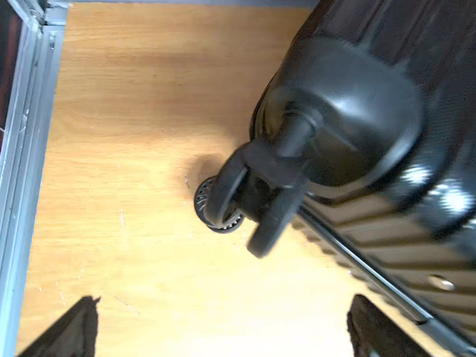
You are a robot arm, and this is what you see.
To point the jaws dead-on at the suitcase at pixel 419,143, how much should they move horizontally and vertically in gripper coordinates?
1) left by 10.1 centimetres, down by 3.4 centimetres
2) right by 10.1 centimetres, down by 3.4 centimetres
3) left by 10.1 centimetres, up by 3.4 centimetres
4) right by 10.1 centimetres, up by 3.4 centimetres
4

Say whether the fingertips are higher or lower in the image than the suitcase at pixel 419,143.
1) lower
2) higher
1

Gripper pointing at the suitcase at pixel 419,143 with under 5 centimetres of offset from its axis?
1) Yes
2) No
2

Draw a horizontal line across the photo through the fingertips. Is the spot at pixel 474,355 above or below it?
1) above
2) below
2

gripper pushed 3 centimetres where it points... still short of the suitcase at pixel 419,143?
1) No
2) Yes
2

